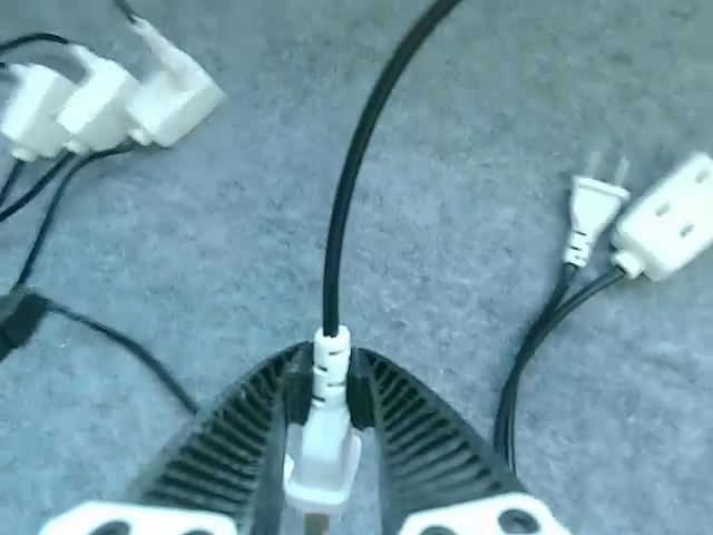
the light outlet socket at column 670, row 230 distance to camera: 205 millimeters.
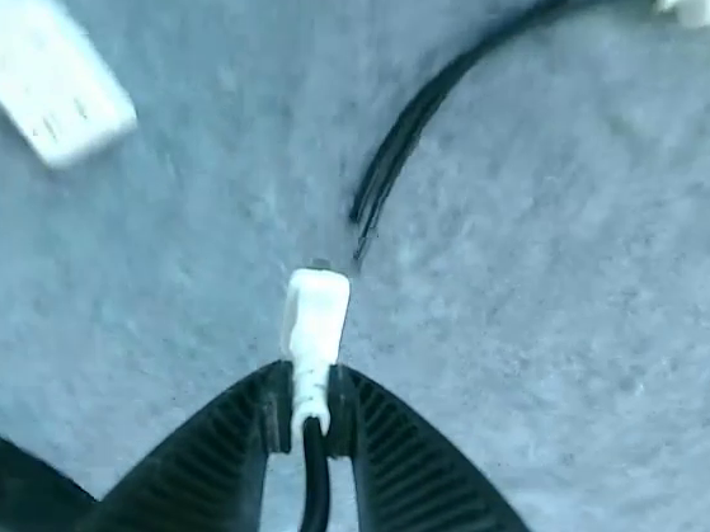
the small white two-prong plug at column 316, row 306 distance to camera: 138 millimeters.
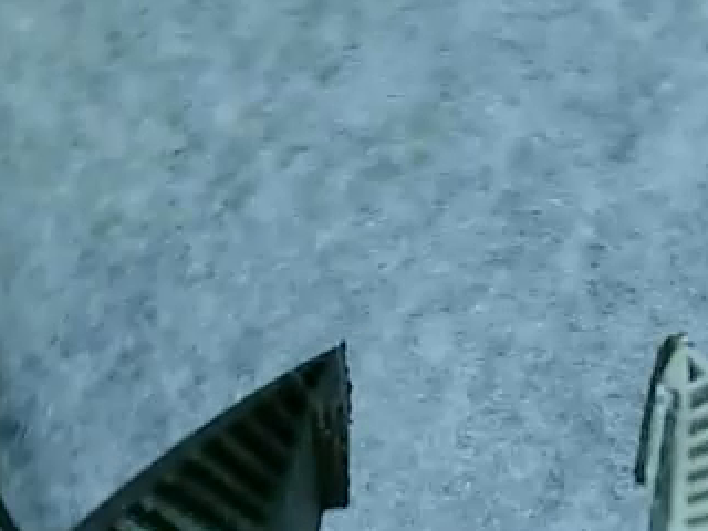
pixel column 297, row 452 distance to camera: 114 millimeters.
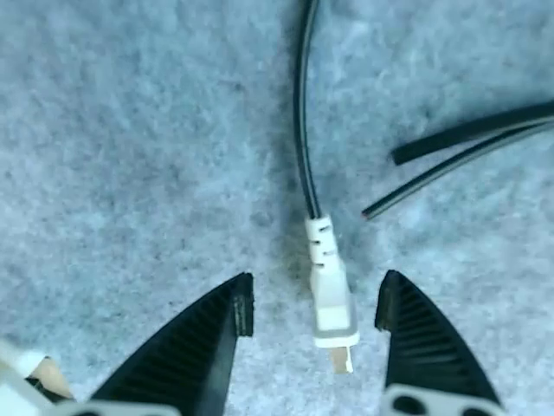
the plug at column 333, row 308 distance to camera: 133 millimeters.
